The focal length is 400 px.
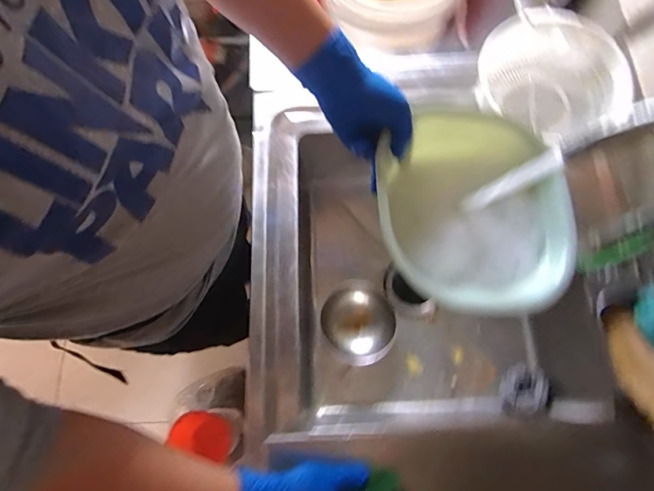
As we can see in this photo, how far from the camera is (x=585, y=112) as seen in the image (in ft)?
2.10

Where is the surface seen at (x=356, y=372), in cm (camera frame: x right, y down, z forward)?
(5.4, 23.1, 72.2)

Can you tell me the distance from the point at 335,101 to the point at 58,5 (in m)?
0.28

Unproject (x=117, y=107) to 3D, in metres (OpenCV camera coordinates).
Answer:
(-0.121, -0.080, 0.229)

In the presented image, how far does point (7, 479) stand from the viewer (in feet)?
0.82

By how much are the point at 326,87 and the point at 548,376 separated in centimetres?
60.1

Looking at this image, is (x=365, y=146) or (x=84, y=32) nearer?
(x=84, y=32)

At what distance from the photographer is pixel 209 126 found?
343mm

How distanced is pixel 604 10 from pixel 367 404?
74.6cm

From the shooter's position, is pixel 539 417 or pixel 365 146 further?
pixel 539 417

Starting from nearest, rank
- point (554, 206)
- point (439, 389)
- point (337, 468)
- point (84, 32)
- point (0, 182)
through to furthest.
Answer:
1. point (0, 182)
2. point (84, 32)
3. point (337, 468)
4. point (554, 206)
5. point (439, 389)

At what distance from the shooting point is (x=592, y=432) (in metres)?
0.57

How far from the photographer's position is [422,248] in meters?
0.50

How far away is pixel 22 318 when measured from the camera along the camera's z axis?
0.957 ft

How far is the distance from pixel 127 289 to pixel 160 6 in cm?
21.4

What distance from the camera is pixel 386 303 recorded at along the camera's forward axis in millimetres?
717

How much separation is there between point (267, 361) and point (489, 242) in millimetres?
331

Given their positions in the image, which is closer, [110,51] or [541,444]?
[110,51]

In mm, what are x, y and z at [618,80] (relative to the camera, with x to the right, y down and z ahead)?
(440, -249, 597)

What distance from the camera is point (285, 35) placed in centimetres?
40.4

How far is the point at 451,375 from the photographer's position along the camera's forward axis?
71.1 centimetres

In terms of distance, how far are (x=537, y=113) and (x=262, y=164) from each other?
1.515 feet

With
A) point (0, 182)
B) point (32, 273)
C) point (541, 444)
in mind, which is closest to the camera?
point (0, 182)
